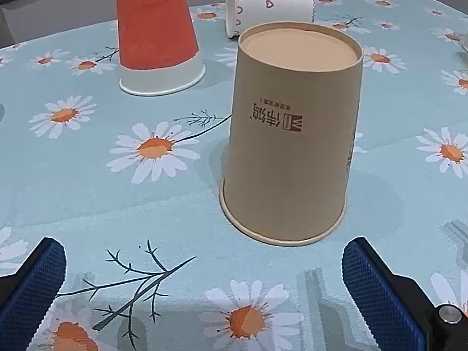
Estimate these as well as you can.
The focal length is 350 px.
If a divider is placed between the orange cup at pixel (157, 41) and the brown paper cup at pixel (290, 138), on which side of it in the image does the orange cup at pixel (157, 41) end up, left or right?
left
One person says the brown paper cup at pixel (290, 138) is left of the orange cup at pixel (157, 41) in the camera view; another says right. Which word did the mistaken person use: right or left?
left
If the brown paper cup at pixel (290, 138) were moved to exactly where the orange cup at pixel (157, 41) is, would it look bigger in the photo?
no
